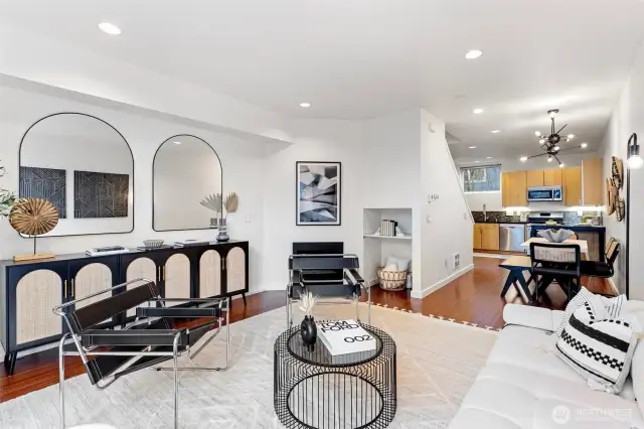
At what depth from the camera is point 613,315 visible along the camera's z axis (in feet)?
6.32

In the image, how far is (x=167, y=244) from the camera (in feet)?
13.4

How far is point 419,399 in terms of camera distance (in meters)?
2.21

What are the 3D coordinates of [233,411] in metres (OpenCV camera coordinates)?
(-0.54, 1.21, 2.10)

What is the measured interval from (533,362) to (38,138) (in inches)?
166

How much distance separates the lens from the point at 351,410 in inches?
81.2

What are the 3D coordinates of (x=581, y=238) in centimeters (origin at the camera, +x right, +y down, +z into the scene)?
(491, 45, 646)

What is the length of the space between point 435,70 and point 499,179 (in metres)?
7.26

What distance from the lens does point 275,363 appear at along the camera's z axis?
200cm

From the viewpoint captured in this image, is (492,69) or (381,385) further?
(492,69)

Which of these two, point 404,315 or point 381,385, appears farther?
point 404,315

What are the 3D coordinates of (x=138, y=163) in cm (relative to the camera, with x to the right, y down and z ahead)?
(-208, -57, 385)

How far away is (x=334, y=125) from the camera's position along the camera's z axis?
5.27 meters

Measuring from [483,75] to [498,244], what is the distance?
21.5 feet

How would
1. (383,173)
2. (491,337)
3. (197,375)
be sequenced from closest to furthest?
1. (197,375)
2. (491,337)
3. (383,173)

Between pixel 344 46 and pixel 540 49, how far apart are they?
1727 mm

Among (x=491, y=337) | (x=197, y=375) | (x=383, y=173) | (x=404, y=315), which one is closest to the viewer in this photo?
(x=197, y=375)

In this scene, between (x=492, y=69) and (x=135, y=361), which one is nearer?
(x=135, y=361)

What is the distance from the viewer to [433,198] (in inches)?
201

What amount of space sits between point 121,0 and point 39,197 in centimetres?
197

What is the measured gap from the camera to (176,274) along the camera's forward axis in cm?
376

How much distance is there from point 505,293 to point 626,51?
10.4ft

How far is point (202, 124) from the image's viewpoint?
4.12 m
